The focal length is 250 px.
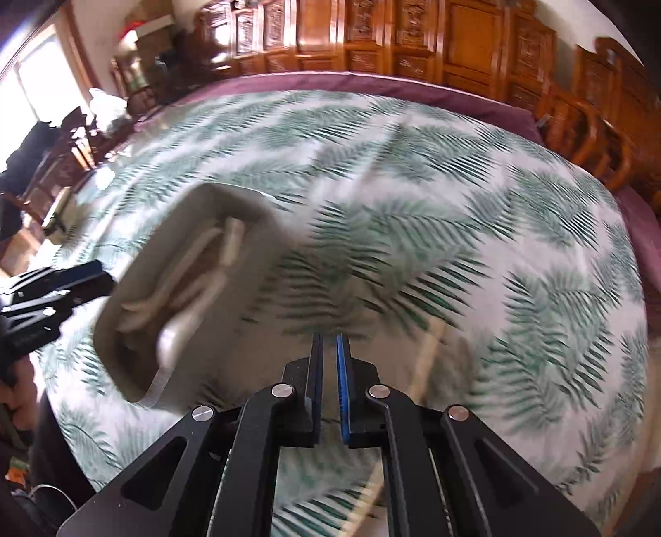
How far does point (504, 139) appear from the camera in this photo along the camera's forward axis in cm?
32.1

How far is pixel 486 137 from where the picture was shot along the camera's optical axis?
0.321 m

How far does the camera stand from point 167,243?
0.228m

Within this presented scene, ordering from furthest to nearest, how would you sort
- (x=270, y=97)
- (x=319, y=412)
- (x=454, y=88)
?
(x=454, y=88), (x=270, y=97), (x=319, y=412)

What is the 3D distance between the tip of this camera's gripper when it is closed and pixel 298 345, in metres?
0.073

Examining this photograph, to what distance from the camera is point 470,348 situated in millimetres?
177

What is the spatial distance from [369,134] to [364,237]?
8.10 inches

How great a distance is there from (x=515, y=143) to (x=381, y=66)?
83.6 centimetres

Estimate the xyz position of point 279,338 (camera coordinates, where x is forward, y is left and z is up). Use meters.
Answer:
(0.200, 0.040, -0.048)

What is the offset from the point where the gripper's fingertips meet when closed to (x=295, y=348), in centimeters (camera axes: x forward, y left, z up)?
(6.5, 2.8, -1.8)

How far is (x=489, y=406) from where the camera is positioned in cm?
15.1

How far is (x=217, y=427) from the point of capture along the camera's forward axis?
0.064m

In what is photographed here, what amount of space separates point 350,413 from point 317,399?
13 millimetres

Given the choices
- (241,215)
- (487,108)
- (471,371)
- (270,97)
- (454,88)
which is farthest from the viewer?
(454,88)

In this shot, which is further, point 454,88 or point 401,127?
point 454,88

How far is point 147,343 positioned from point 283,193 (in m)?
0.223

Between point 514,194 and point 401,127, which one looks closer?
point 514,194

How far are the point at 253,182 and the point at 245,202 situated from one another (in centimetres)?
9.1

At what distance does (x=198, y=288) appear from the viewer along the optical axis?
0.726ft

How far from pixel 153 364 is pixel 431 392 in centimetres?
24.5

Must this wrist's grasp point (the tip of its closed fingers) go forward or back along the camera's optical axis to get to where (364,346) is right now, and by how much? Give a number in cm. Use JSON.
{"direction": "forward", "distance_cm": 6.0}

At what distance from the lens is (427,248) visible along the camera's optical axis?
8.90 inches

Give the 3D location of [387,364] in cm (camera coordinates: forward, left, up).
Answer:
(18.0, -4.4, -6.4)

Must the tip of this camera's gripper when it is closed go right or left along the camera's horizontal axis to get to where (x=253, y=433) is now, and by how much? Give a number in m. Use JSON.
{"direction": "left", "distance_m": 0.022}

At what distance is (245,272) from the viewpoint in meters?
0.191

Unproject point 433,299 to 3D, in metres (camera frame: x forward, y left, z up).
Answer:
(0.201, -0.088, -0.017)

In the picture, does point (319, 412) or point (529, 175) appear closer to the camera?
point (319, 412)
